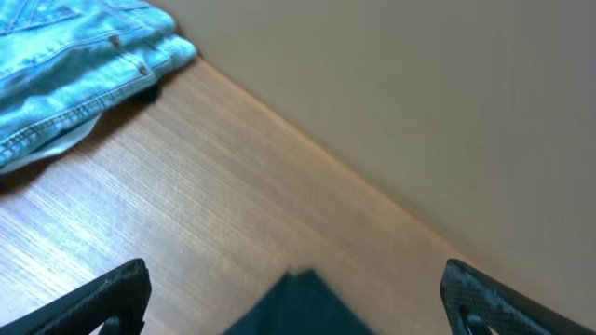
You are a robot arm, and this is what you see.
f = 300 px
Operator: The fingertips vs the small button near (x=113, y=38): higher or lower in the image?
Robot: lower
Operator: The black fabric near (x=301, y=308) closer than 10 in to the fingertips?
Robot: yes
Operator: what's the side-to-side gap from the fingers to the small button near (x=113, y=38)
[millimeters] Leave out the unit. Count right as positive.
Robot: -186
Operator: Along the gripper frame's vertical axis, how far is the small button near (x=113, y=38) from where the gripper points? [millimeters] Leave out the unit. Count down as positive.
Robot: -57
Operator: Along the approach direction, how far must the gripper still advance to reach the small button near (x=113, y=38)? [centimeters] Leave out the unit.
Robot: 25.5
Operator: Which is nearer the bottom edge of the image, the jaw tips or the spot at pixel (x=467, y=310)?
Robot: the spot at pixel (x=467, y=310)
